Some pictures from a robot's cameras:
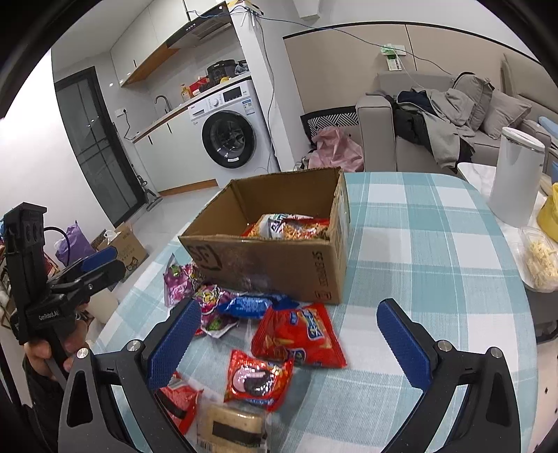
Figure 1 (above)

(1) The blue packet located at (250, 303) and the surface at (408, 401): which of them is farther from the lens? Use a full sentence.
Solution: Of the pair the blue packet located at (250, 303) and the surface at (408, 401), the one farther out is the blue packet located at (250, 303).
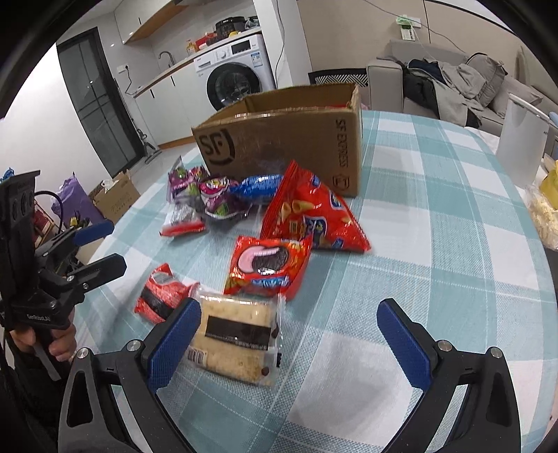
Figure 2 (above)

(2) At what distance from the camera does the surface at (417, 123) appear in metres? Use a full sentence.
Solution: In this image, the depth of the surface at (417, 123) is roughly 0.42 meters.
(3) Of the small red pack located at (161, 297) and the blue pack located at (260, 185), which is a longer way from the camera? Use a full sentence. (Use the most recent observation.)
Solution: Of the pair the small red pack located at (161, 297) and the blue pack located at (260, 185), the one farther out is the blue pack.
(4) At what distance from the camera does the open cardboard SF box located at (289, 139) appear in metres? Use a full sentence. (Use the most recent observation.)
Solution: The depth of the open cardboard SF box located at (289, 139) is 0.23 meters.
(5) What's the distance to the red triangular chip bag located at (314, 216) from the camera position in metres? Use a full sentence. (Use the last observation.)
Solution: Measured from the camera, the red triangular chip bag located at (314, 216) is 0.20 meters away.
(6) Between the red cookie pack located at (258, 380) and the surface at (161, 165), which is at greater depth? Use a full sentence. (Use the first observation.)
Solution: Of the red cookie pack located at (258, 380) and the surface at (161, 165), the one with the larger depth is the surface at (161, 165).
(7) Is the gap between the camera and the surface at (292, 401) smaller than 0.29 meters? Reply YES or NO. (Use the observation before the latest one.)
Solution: YES.
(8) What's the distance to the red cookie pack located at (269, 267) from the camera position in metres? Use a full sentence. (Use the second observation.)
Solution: By my estimate, the red cookie pack located at (269, 267) is 0.19 meters from the camera.
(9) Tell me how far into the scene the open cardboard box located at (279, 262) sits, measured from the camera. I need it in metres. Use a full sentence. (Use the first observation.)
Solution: Measured from the camera, the open cardboard box located at (279, 262) is 0.25 meters away.
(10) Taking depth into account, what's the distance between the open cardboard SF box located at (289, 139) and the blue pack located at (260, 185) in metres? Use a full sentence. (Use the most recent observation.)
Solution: The segment joining the open cardboard SF box located at (289, 139) and the blue pack located at (260, 185) has a length of 0.07 meters.
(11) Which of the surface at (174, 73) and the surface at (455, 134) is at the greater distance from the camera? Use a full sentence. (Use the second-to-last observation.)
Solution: When the surface at (174, 73) and the surface at (455, 134) are compared by camera distance, the farther is the surface at (174, 73).
